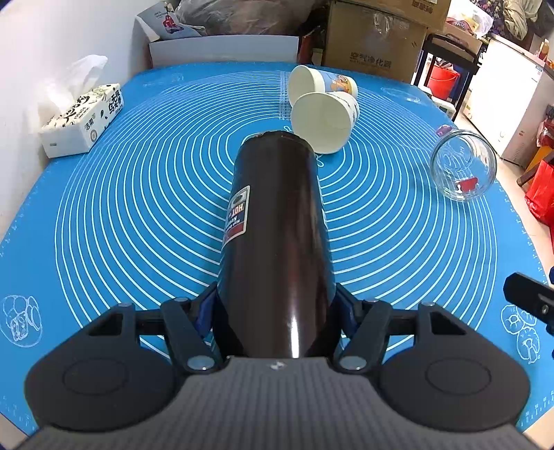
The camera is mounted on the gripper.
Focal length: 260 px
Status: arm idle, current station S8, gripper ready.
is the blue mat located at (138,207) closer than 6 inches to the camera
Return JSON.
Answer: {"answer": false}
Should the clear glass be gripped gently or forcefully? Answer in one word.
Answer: Gently
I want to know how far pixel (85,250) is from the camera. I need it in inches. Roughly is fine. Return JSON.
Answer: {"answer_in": 7}
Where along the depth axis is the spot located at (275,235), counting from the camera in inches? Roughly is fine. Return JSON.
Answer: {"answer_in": 5}
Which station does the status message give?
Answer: Station S8
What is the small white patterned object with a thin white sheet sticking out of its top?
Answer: It is a box of tissues.
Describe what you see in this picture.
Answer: A gripper is at a dark bottle lying on a blue mat with white curved lines, with paper cups, a clear glass and a tissue box around it.
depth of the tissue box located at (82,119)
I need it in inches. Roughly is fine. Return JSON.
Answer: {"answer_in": 10}
